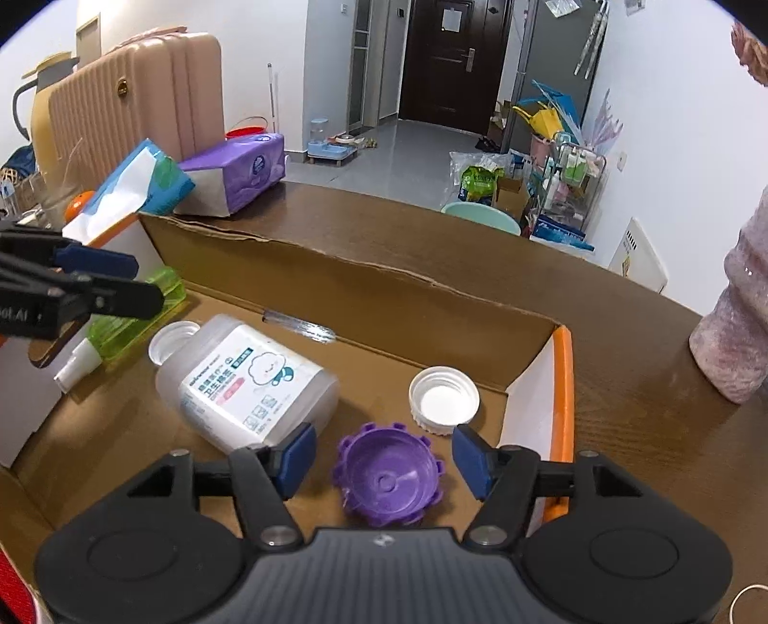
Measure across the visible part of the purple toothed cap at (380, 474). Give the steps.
Real size ≈ 5.3 cm
Opposite edges: (333, 474), (443, 474)
Apparent size = 443 − 333 = 110 px
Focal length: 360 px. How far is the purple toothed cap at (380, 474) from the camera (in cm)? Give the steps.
Distance from the camera = focal length × real size / apparent size = 360 × 5.3 / 110 = 17.3 cm
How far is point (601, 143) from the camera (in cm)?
143.1
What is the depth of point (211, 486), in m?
0.080
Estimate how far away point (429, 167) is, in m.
2.702
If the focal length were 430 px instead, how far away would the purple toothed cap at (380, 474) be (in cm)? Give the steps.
Distance from the camera = focal length × real size / apparent size = 430 × 5.3 / 110 = 20.7 cm
